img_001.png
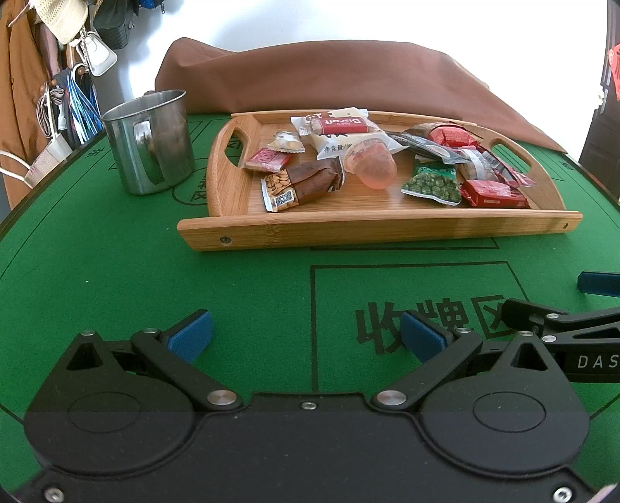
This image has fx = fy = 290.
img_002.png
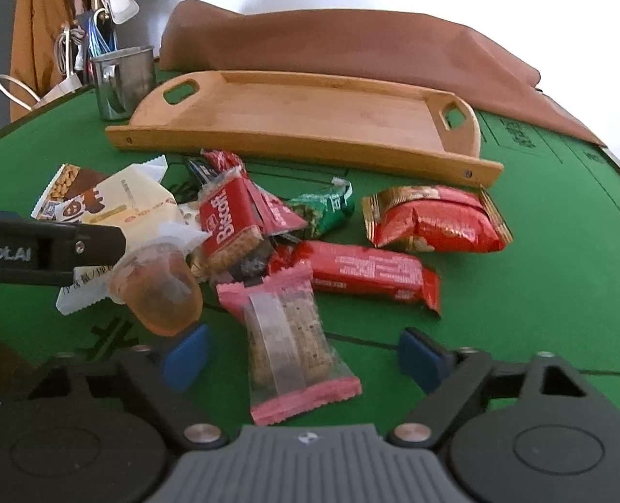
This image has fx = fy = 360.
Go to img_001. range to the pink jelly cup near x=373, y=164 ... 23.0 centimetres
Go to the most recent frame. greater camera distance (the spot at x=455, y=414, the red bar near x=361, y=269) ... the red bar near x=361, y=269
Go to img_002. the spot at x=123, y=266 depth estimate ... 14.5 centimetres
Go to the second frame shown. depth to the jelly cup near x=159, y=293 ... 14.5 centimetres
